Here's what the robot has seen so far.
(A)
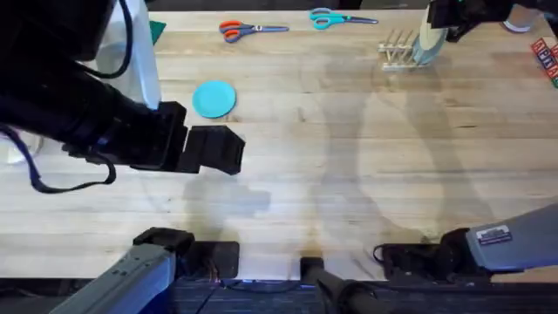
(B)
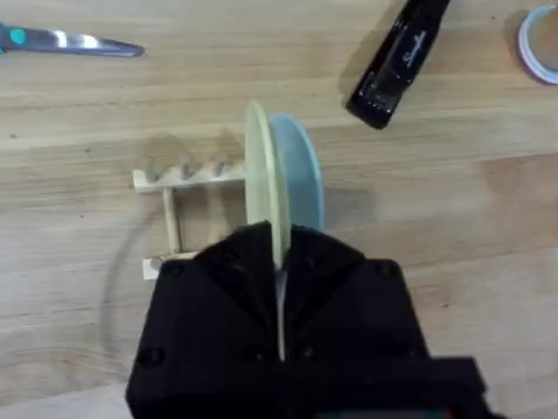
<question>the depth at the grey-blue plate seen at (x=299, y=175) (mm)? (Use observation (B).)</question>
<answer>242 mm</answer>
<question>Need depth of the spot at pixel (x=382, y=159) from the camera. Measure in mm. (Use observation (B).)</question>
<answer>385 mm</answer>
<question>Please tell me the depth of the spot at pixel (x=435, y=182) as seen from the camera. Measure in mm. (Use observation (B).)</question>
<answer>393 mm</answer>
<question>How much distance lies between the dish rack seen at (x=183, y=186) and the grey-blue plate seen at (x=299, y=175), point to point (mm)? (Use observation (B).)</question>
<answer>122 mm</answer>
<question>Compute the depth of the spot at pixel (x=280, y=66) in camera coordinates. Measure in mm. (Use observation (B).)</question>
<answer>377 mm</answer>
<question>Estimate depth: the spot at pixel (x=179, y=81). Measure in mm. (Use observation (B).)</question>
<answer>355 mm</answer>
